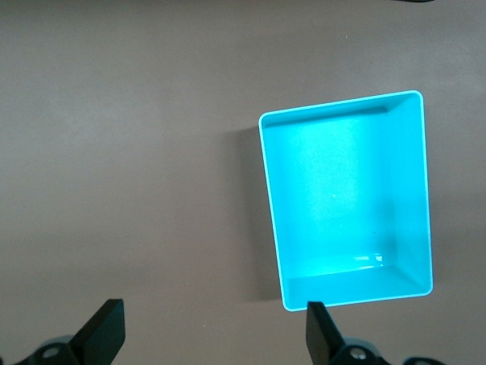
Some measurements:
* **the bin at pixel column 358, row 288 ahead of fingertips along the gripper's pointing direction:** 0.354m
* **the bin at pixel column 358, row 288 left/right of gripper:** Right
